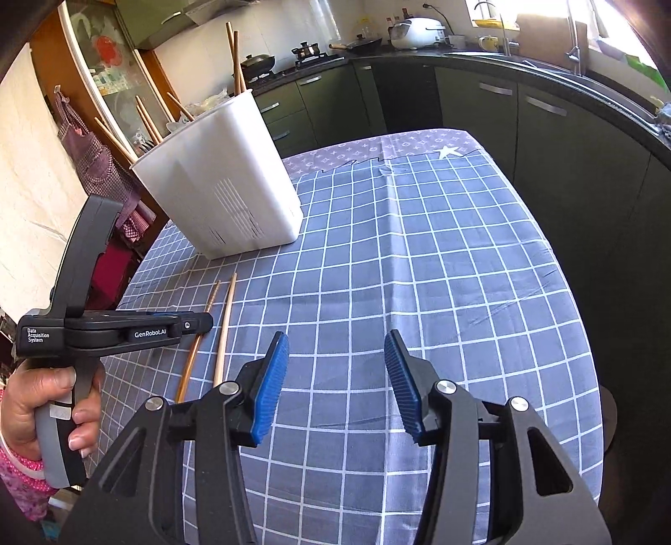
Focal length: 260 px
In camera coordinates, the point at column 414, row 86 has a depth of 869 mm.
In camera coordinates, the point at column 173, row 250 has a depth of 366 mm.
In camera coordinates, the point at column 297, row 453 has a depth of 140 mm.
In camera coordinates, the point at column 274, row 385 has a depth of 93 mm.
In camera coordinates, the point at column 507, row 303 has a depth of 159 mm.
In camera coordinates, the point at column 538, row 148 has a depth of 467 mm.
